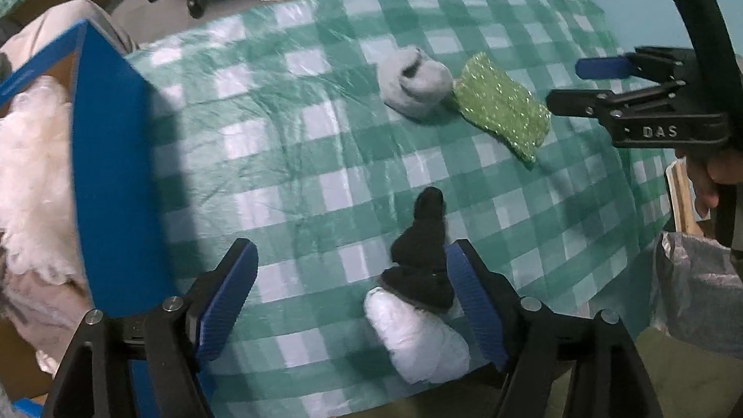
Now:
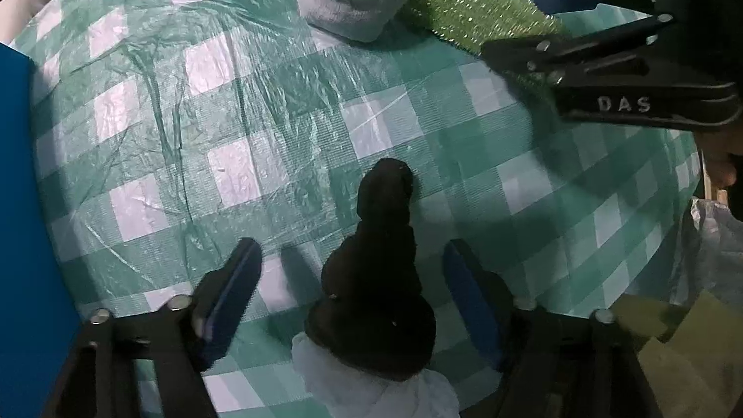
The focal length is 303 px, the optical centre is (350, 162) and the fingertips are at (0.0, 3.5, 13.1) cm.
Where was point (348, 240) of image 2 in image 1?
[407, 231]
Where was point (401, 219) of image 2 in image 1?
[439, 221]
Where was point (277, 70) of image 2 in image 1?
[366, 131]
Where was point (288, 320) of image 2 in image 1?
[360, 288]
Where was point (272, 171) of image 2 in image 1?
[360, 191]
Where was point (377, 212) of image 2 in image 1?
[425, 215]
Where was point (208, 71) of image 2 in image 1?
[319, 125]
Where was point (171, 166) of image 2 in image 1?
[291, 182]
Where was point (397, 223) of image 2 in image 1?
[436, 223]
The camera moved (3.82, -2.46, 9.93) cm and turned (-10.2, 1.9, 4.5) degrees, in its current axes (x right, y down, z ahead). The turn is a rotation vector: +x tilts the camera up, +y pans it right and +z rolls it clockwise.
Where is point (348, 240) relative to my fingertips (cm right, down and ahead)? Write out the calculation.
Match in image 1: (407, 231)
Lens distortion: small
With the camera's turn undone = (407, 231) rotated by (10.2, -1.9, -4.5) degrees = (398, 172)
Parallax in y = 172 - 240 = -68 px
Pixels from centre = 172 - 162 = 10 px
Depth = (focal length * move down - pixels from centre * move ahead) / parallax = (303 * (-2.46) - 10 * 9.93) / (-68) = (-745.38 - 99.3) / (-68) = -844.68 / (-68) = 12.4 cm
Right of the camera = (x - centre x) * depth / focal length = (348 - 350) * 12.4 / 303 = -0.1 cm
Down from the camera = (y - centre y) * depth / focal length = (240 - 162) * 12.4 / 303 = 3.2 cm
Offset = (right, down, depth) - fingertips = (-0.1, 3.2, 12.4) - (0.0, 3.5, 13.1) = (-0.1, -0.3, -0.7) cm
Is that point where the fingertips would close? yes
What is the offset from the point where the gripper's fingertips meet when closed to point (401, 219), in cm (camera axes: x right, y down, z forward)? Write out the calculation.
Match in image 1: (439, 221)
Lens distortion: small
With the camera's turn undone = (439, 221) rotated by (10.2, -1.9, -4.5) degrees = (429, 160)
Parallax in y = 160 - 219 = -59 px
Pixels from centre = 160 - 162 = -2 px
Depth = (focal length * move down - pixels from centre * move ahead) / parallax = (303 * (-2.46) - (-2) * 9.93) / (-59) = (-745.38 - (-19.86)) / (-59) = -725.52 / (-59) = 12.3 cm
Right of the camera = (x - centre x) * depth / focal length = (401 - 350) * 12.3 / 303 = 2.1 cm
Down from the camera = (y - centre y) * depth / focal length = (219 - 162) * 12.3 / 303 = 2.3 cm
Offset = (right, down, depth) - fingertips = (2.1, 2.3, 12.3) - (0.0, 3.5, 13.1) = (2.1, -1.2, -0.8) cm
Is that point where the fingertips would close? maybe
